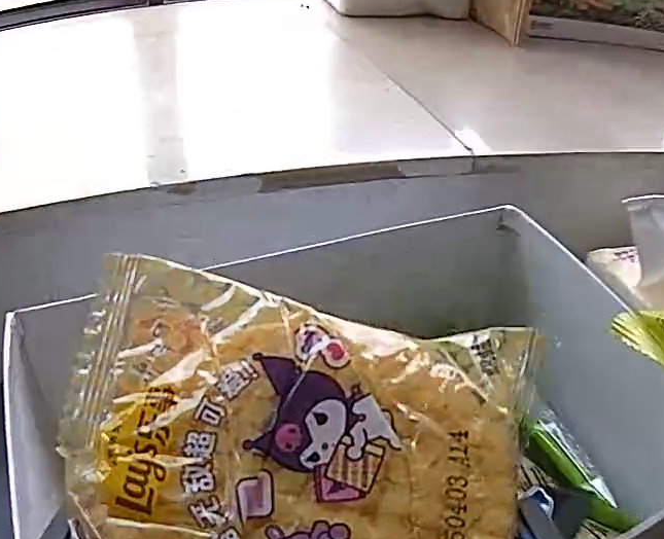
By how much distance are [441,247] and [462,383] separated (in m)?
0.251

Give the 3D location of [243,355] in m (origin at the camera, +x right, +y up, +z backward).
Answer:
(-0.016, -0.016, -0.115)

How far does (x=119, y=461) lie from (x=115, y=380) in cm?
1.9

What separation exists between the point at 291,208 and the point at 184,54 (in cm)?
28.1

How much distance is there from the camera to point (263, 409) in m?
0.109

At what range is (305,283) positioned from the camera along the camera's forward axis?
1.096 ft

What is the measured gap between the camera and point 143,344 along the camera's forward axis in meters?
0.118

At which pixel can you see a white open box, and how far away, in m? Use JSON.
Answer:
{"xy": [590, 399], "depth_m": 0.328}

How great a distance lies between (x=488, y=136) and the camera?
43.7 cm

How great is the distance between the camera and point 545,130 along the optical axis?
45.5 centimetres

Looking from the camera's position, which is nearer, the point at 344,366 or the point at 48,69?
the point at 344,366

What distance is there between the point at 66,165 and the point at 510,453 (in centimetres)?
35.3

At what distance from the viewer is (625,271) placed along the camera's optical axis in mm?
393

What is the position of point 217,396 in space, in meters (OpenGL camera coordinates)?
(-0.020, -0.022, -0.109)

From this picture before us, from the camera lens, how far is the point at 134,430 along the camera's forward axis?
0.342ft

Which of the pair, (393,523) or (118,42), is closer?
(393,523)

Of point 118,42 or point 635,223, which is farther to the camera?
point 118,42

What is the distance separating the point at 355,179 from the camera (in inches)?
15.39
